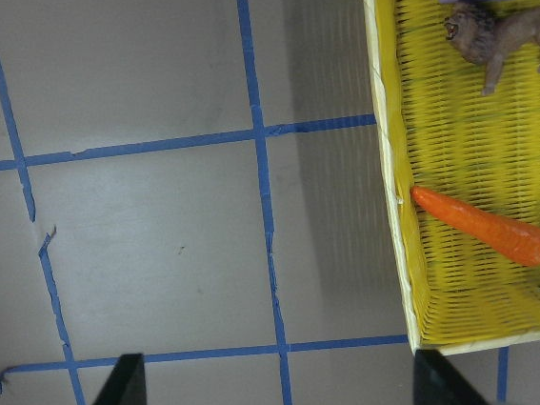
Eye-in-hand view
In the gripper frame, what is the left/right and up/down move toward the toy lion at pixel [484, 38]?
The sideways and vertical offset from the gripper's axis to the toy lion at pixel [484, 38] is 18.1 cm to the right and 16.9 cm up.
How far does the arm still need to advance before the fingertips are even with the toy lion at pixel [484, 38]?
About 21.7 cm along the axis.
